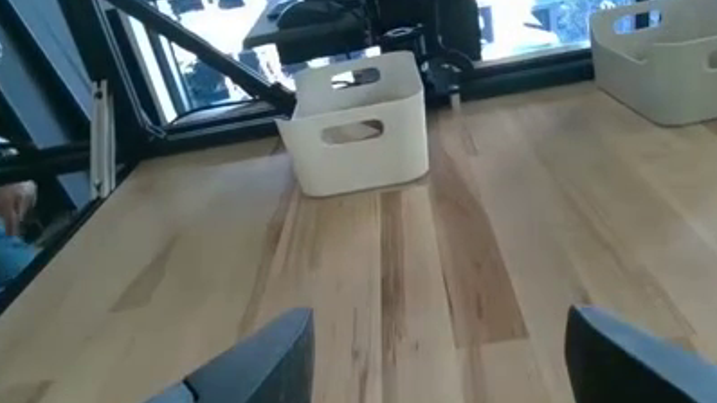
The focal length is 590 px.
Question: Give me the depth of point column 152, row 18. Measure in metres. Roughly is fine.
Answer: 0.70 metres

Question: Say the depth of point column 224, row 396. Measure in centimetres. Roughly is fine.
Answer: 7 centimetres

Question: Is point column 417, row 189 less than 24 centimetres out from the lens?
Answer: nope

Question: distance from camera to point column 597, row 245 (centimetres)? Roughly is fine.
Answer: 40 centimetres

